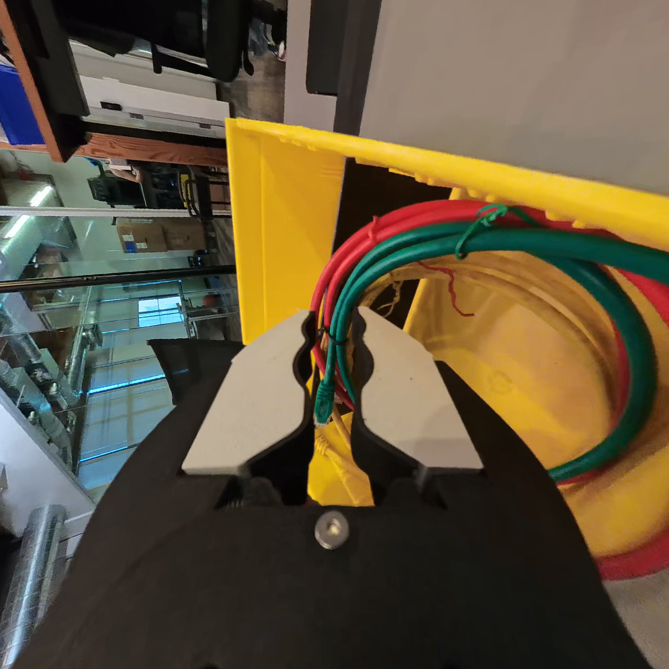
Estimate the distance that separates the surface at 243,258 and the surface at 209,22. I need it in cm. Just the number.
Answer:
173.7
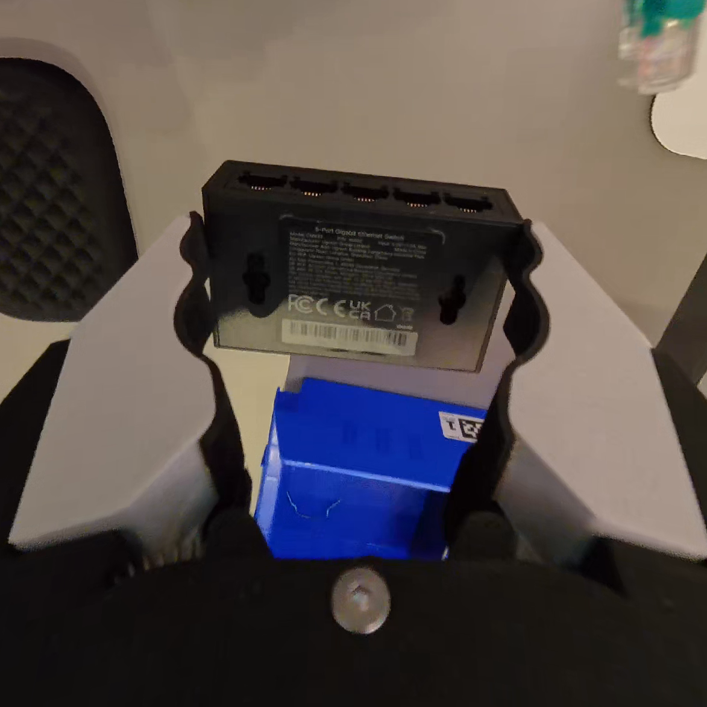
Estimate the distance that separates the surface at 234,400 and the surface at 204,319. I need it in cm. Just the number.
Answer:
33.5
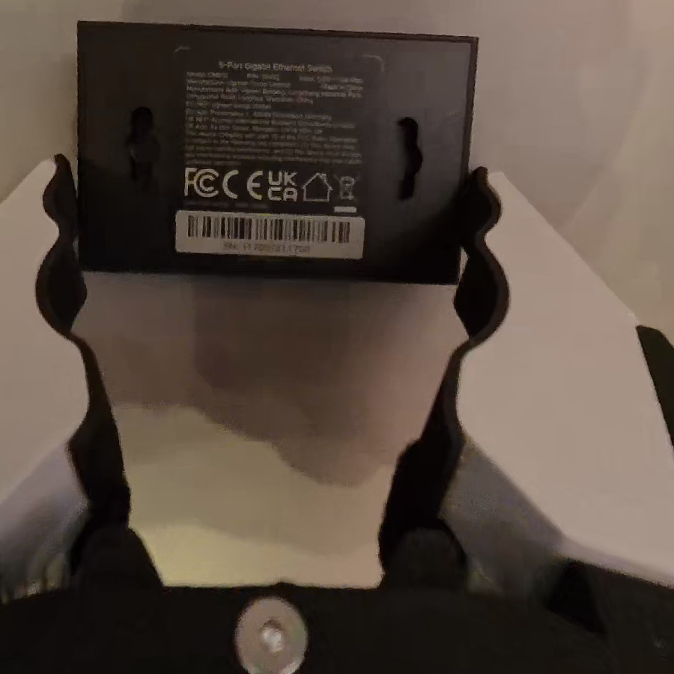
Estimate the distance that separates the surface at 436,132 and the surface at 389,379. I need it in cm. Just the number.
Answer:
6.7
